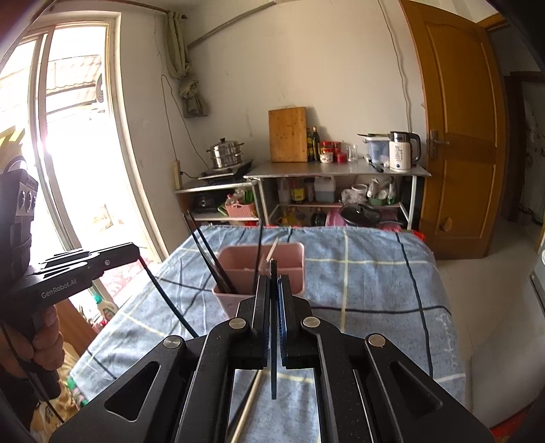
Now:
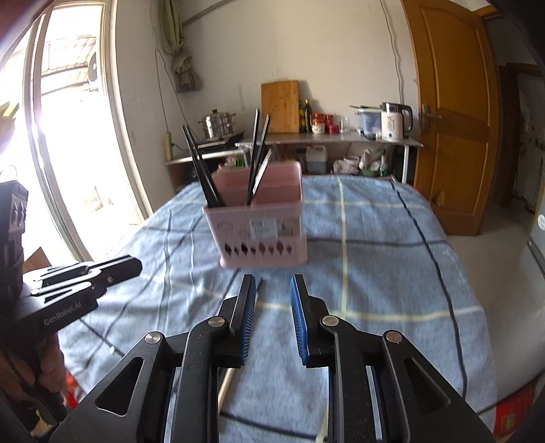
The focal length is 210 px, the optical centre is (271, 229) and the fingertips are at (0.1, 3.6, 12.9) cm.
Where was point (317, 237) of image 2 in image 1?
[319, 304]
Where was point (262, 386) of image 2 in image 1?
[265, 438]
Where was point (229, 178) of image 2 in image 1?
[236, 257]
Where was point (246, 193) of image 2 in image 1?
[252, 275]
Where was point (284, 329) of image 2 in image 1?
[284, 394]
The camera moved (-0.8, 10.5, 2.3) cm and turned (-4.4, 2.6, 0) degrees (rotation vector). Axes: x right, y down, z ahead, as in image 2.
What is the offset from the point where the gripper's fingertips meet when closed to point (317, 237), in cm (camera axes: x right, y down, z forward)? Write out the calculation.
Same point in image 1: (319, 304)
Lens distortion: too large to triangulate
Depth by eye ≈ 38.2 cm
Right of the camera = (x - centre x) · depth / focal length = (317 - 271) · 38.2 / 210 = 8.4 cm
Down from the camera = (y - centre y) · depth / focal length = (237 - 229) · 38.2 / 210 = 1.5 cm
From the fingertips = (right, down, depth) - fingertips = (8.4, 1.5, 38.2) - (0.1, 3.6, 12.9) = (8.3, -2.1, 25.3) cm
Between the fingers? no
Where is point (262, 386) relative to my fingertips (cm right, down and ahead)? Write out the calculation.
Same point in image 1: (265, 438)
Lens distortion: too large to triangulate
Depth by eye ≈ 17.6 cm
Right of the camera ≈ -0.9 cm
Down from the camera ≈ 16.7 cm
From the fingertips = (right, down, depth) - fingertips = (-0.9, 16.7, 17.6) - (0.1, 3.6, 12.9) = (-1.0, 13.1, 4.7) cm
Between the fingers? no
